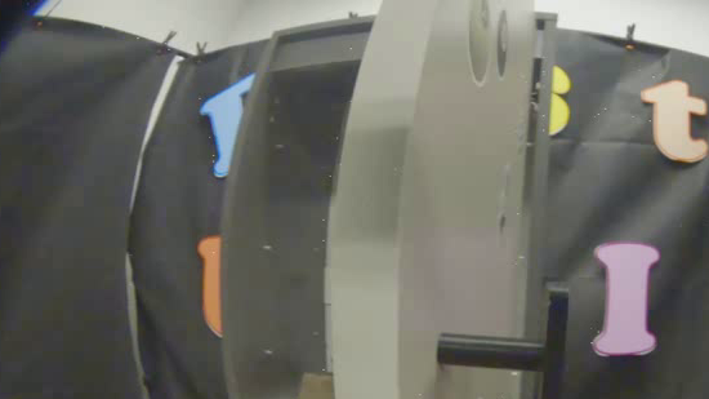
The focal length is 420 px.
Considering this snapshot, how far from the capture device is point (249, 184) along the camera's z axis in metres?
0.579

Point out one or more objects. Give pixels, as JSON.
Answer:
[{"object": "black bar handle", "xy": [553, 364]}, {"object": "grey shoe cabinet", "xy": [279, 261]}]

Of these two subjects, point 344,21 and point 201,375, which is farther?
point 201,375

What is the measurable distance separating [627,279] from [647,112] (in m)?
0.516

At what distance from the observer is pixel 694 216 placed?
74.3 cm

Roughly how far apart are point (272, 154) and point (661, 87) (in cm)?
96.7

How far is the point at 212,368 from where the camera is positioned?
103.8 cm

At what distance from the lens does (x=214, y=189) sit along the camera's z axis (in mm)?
1198

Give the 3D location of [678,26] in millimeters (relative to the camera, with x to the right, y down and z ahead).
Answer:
(844, -700, 885)

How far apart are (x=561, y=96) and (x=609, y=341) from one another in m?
0.724

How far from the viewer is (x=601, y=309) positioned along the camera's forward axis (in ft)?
2.597

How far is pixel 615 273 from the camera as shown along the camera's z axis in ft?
2.603

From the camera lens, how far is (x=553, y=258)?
34.05 inches

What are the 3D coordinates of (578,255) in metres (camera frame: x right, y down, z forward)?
(0.509, 0.136, 0.845)

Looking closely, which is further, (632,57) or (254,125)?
(632,57)

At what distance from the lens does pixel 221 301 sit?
0.529 m

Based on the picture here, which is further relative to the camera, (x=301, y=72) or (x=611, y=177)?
(x=611, y=177)

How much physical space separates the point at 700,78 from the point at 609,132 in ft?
1.218
